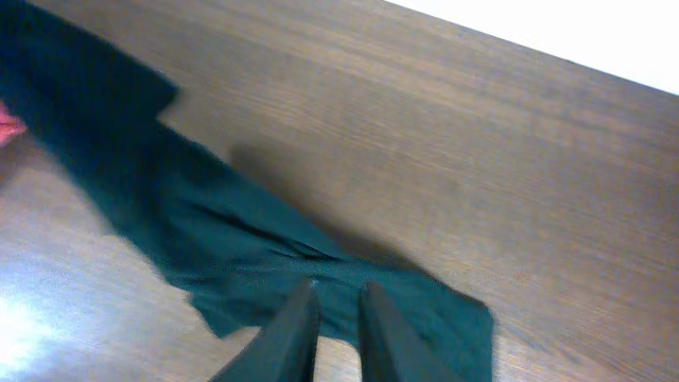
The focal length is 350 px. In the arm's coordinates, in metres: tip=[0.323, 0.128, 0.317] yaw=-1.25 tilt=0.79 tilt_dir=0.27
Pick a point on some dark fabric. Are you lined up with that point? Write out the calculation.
Dark fabric: at (231, 245)
Where the gripper would land if it went straight down: (320, 318)
Gap right in the image ≈ -0.105 m
Gap up in the image ≈ 0.077 m
Image right, in the arm's axes = (cos(yaw), sin(yaw)) = (cos(-1.25), sin(-1.25)) = (0.315, -0.949)
Image up, in the arm's axes = (-sin(yaw), cos(yaw)) = (0.949, 0.315)
Move = gap right × image right + gap up × image up = -0.105 × (0.315, -0.949) + 0.077 × (0.949, 0.315) = (0.040, 0.124) m
Goal = tip + move = (0.323, 0.128) + (0.040, 0.124) = (0.363, 0.252) m
Length of the move = √(0.040² + 0.124²) = 0.130 m
Lined up (within 0.02 m)? 0.130 ≥ 0.02, so no
